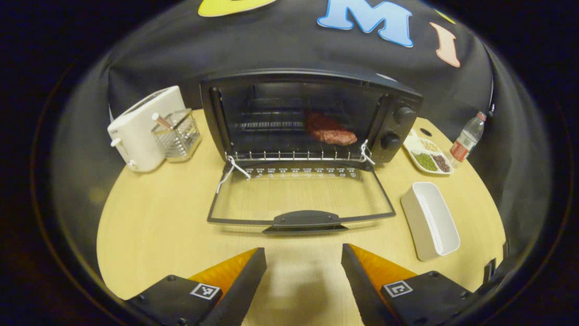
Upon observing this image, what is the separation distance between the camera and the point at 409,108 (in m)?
0.208

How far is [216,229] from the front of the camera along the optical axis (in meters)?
0.220

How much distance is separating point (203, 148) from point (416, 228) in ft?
1.579

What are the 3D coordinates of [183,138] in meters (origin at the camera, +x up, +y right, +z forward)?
(0.067, -0.238, 0.313)

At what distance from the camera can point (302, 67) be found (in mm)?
197

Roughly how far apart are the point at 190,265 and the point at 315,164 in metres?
0.298

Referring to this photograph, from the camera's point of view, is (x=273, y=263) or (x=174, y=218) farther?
(x=174, y=218)

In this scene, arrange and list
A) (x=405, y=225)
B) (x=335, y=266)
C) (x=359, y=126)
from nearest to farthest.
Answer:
1. (x=335, y=266)
2. (x=405, y=225)
3. (x=359, y=126)

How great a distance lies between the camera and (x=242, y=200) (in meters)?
0.263

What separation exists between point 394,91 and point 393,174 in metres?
0.200

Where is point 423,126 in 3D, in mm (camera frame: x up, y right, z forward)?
(186, 542, 499)

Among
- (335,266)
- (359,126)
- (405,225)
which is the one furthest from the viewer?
(359,126)

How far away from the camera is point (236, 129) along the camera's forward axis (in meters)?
0.309

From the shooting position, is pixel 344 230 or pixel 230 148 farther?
pixel 230 148

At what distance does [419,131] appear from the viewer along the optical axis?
458 millimetres

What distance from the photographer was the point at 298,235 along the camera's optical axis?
0.216m

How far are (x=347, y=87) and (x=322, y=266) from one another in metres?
0.279

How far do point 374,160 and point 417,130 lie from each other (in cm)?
36.6

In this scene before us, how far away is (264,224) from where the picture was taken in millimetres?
187

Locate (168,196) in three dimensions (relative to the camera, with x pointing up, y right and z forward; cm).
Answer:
(-7.0, -24.6, 26.4)

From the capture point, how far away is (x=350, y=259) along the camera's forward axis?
0.344 ft

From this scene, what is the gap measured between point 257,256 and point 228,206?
153 mm
